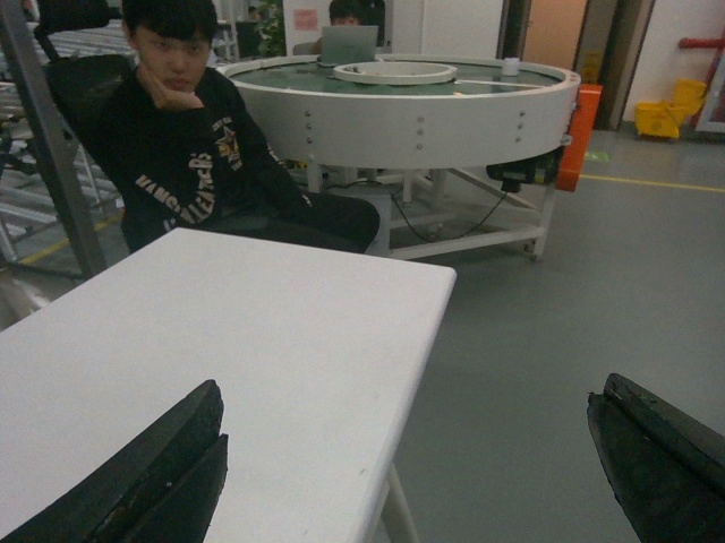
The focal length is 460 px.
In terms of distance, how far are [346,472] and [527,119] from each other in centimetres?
154.5

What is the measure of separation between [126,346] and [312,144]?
1178mm

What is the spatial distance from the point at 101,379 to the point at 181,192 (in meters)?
0.825

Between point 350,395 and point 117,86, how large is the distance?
1.113 meters

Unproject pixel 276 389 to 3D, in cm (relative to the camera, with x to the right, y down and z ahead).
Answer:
(-9.4, 10.5, 45.1)

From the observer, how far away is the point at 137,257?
703 millimetres

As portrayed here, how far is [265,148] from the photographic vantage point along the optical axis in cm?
139.5

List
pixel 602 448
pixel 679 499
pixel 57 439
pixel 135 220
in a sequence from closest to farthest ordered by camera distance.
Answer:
pixel 679 499 < pixel 602 448 < pixel 57 439 < pixel 135 220

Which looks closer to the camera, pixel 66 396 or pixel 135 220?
pixel 66 396

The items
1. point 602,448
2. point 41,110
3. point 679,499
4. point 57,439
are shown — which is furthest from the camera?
point 41,110

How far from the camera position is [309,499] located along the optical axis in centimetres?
34.8

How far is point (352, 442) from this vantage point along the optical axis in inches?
15.50

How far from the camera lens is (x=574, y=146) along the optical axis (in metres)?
1.876

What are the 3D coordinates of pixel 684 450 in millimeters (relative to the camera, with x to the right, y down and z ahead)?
(53, 29, 78)

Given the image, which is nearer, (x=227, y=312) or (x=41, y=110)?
(x=227, y=312)

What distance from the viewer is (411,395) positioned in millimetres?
453

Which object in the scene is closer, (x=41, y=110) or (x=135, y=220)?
(x=41, y=110)

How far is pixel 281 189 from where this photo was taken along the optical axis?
1.411 m

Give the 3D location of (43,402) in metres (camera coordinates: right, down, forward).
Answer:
(-0.314, 0.114, 0.437)

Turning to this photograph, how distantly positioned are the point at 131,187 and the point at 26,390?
0.815 meters

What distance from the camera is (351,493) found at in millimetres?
352

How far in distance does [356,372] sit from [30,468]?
286 mm

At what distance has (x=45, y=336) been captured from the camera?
0.529m
